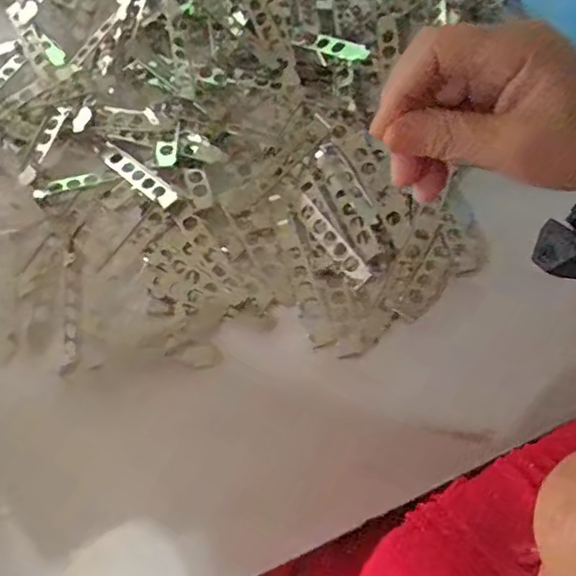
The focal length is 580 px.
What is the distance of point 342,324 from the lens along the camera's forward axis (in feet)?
1.568

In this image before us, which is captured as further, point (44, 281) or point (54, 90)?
point (54, 90)

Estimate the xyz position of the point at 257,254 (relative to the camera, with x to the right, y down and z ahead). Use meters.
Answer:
(-0.027, -0.030, 0.507)

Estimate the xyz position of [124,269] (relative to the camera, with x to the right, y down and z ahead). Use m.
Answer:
(-0.139, -0.016, 0.487)

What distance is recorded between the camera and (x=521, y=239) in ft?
1.630

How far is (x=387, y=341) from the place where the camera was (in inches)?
18.85

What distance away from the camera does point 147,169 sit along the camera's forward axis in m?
0.510

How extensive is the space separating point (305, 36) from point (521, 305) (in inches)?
12.78

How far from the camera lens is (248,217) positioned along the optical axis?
20.22 inches

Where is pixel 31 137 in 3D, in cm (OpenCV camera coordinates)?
(-24.3, -14.3, 54.2)

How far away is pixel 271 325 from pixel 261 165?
15.4 cm

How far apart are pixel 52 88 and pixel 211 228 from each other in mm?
218

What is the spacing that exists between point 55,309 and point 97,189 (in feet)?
0.370

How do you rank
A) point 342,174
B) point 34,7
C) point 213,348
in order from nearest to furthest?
point 213,348 → point 342,174 → point 34,7

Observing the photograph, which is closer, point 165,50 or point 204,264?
point 204,264

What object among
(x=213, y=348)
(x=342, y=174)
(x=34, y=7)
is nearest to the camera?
(x=213, y=348)

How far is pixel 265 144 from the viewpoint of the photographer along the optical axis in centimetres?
54.0

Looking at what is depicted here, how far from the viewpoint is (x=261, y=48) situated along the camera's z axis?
565 mm

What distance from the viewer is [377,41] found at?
56.0 cm

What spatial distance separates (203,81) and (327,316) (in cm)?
26.3

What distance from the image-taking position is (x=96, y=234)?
0.515 meters

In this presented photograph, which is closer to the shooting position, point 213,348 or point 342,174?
point 213,348

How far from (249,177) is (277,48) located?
14.2cm
